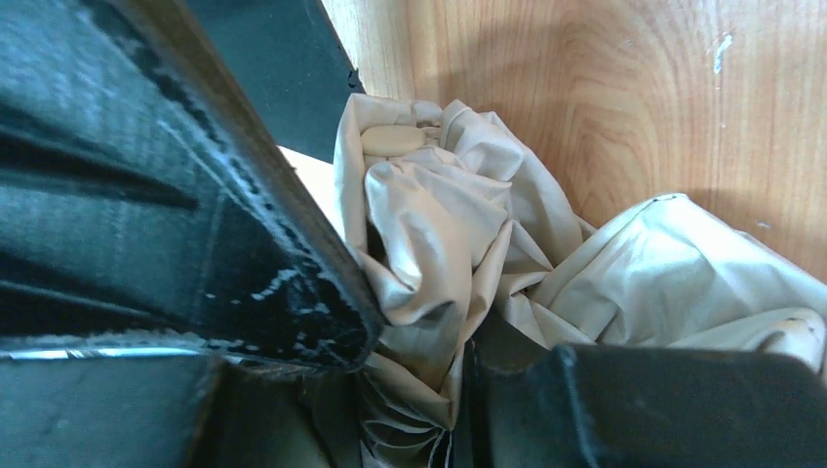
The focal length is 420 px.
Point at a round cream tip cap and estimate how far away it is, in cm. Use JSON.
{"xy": [388, 140], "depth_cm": 9.7}
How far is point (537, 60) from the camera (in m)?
0.11
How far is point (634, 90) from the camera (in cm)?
9.8
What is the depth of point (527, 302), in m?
0.10
